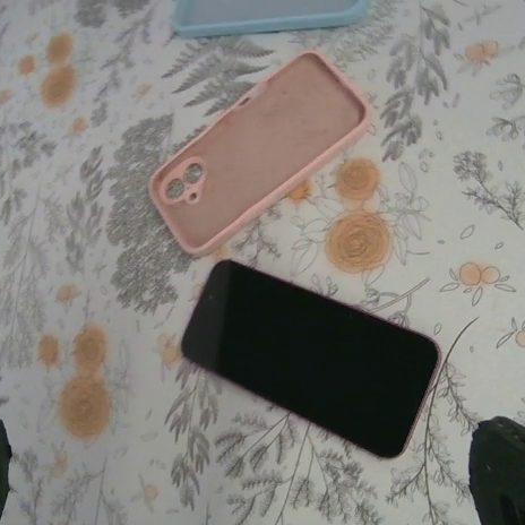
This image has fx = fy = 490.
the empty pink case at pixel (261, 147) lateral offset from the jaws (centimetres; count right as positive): +1.8
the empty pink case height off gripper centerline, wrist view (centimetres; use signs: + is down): -0.6
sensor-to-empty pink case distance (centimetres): 33.6
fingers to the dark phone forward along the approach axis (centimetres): 16.7
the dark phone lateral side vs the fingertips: right
